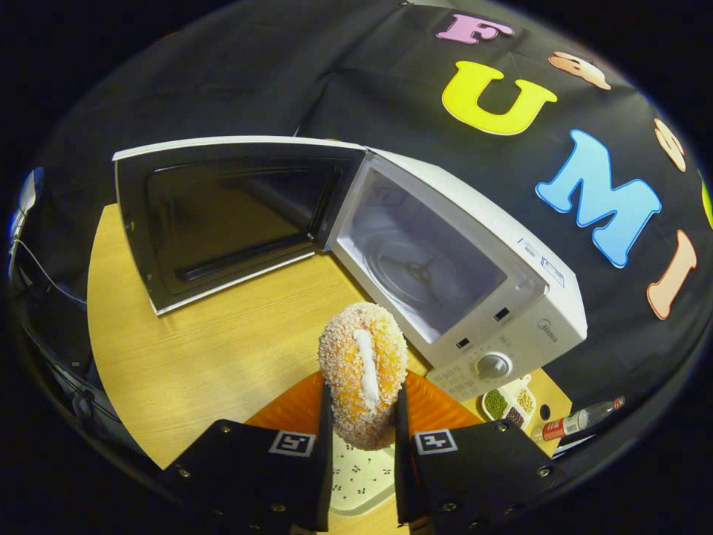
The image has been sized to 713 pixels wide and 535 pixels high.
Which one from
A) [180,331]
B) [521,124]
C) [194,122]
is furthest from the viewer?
[194,122]

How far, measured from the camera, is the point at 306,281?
15.74 inches

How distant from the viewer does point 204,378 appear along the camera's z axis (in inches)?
8.44

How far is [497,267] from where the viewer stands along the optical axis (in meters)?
0.25

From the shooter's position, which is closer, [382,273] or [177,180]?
[177,180]

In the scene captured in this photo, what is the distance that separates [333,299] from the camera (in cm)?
39.1

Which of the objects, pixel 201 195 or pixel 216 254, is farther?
pixel 216 254

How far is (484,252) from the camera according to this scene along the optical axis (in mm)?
242

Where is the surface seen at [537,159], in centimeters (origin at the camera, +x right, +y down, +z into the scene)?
(45.0, -31.3, 40.5)

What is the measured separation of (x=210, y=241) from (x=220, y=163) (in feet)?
0.38

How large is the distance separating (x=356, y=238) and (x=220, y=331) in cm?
31.0

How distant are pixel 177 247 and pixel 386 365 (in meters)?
0.26

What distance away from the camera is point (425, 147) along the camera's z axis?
1.944 ft

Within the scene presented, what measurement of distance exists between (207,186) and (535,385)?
712 mm

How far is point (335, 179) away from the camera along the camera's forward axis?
0.34 m

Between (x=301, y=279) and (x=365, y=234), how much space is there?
0.17 meters

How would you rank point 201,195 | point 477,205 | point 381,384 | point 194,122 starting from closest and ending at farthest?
point 381,384
point 201,195
point 477,205
point 194,122

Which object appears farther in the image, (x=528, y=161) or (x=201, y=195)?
(x=528, y=161)

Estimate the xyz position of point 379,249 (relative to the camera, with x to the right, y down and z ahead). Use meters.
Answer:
(0.044, -0.040, 0.460)

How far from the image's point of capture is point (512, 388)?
0.34 m

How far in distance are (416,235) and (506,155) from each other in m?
0.35

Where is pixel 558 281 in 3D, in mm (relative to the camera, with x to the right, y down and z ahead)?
(248, 17, 212)

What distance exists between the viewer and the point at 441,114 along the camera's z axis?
520mm
